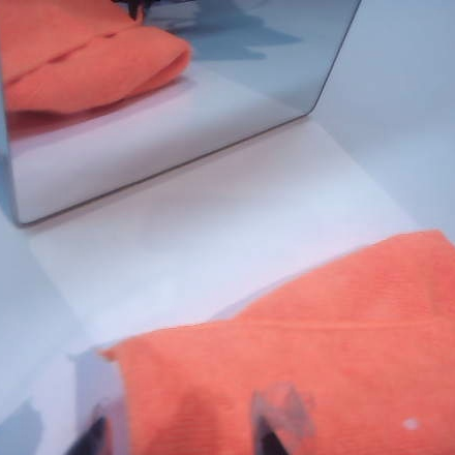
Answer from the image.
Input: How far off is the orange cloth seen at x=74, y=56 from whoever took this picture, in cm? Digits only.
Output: 14.2
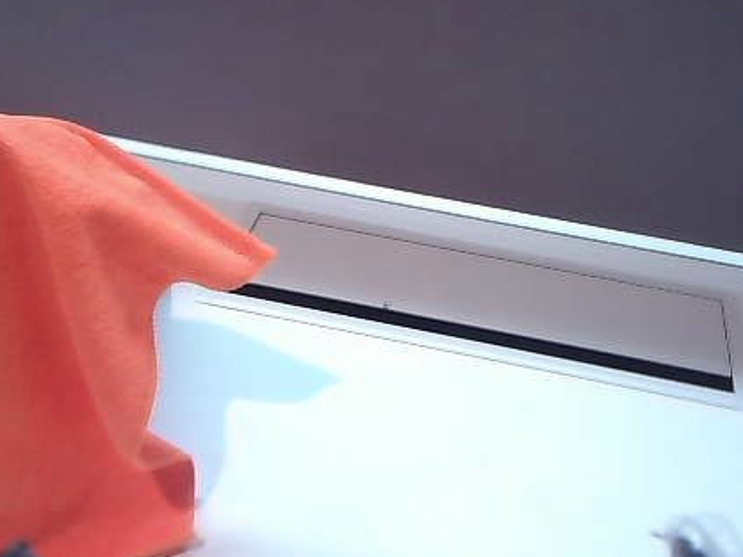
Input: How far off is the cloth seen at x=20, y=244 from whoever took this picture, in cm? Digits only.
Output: 35.1
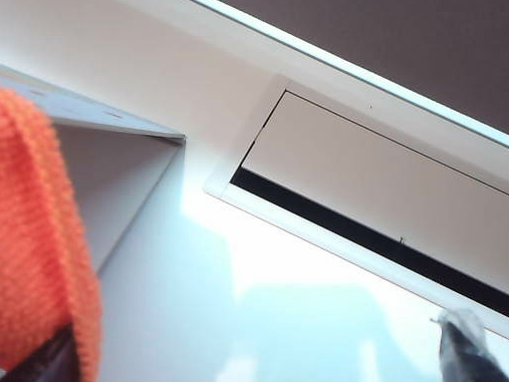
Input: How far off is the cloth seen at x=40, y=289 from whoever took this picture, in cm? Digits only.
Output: 8.7
